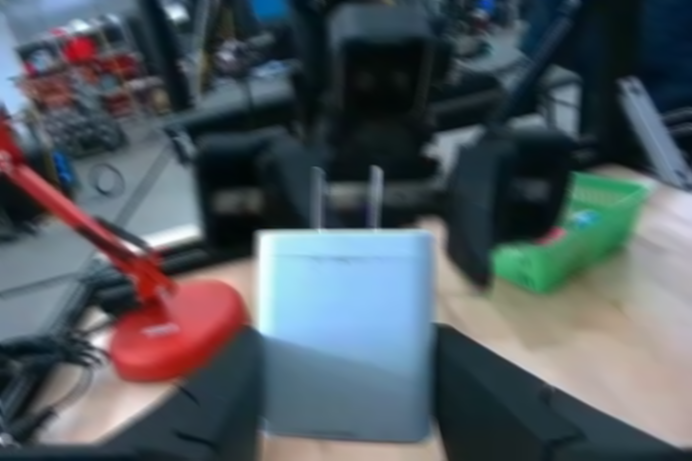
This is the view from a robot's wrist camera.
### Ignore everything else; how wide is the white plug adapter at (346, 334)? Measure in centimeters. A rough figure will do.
4

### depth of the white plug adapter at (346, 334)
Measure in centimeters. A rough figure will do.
10

